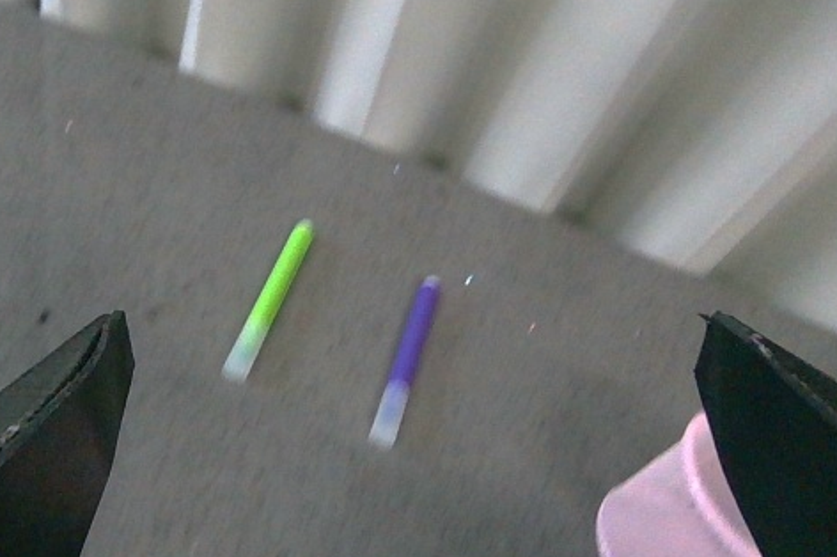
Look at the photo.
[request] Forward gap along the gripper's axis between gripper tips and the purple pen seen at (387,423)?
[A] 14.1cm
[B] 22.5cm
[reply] [B] 22.5cm
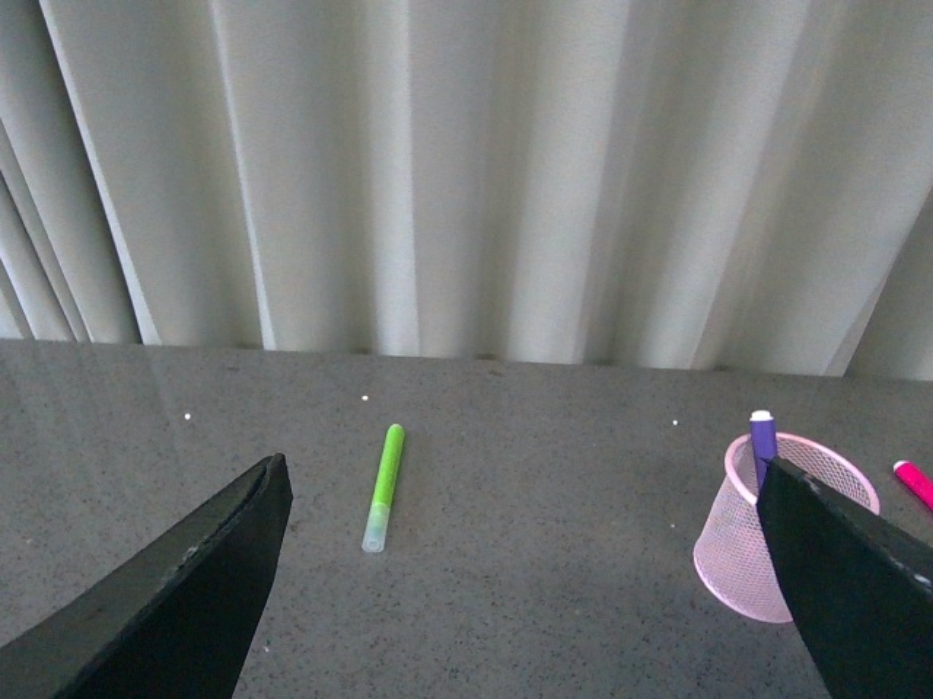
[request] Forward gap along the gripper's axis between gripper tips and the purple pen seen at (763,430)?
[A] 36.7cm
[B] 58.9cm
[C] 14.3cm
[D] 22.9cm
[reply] [D] 22.9cm
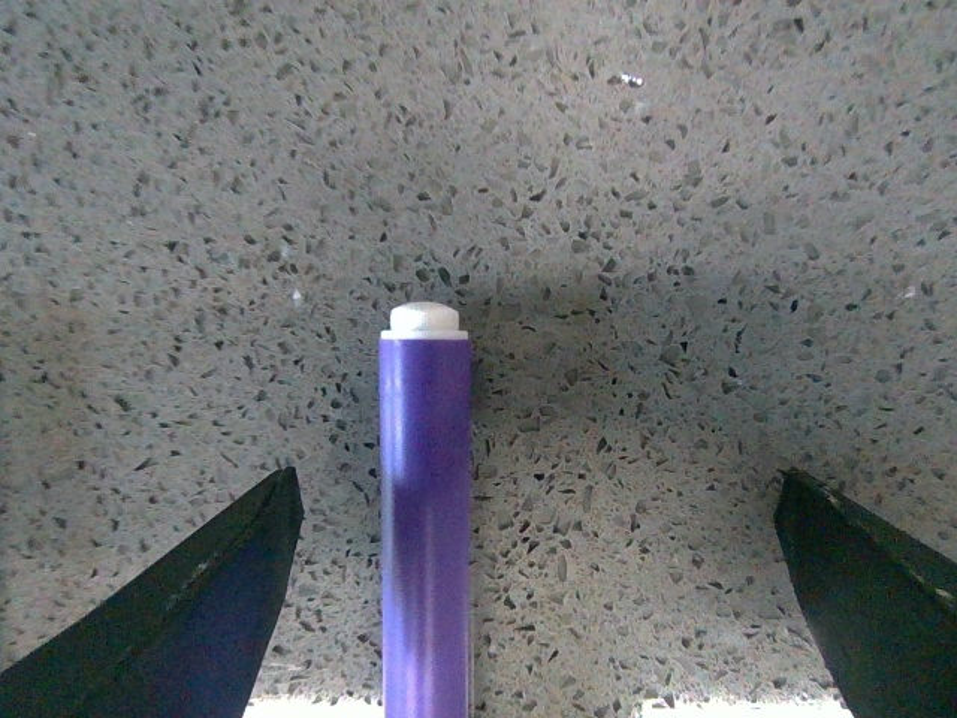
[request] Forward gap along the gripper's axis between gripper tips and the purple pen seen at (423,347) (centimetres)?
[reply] 0.7cm
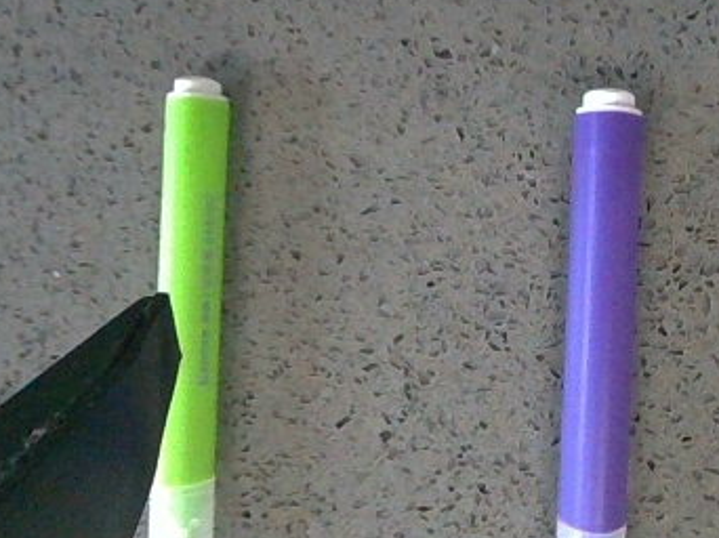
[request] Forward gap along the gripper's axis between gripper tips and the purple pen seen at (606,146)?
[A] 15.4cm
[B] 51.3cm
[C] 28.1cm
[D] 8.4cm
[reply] [D] 8.4cm
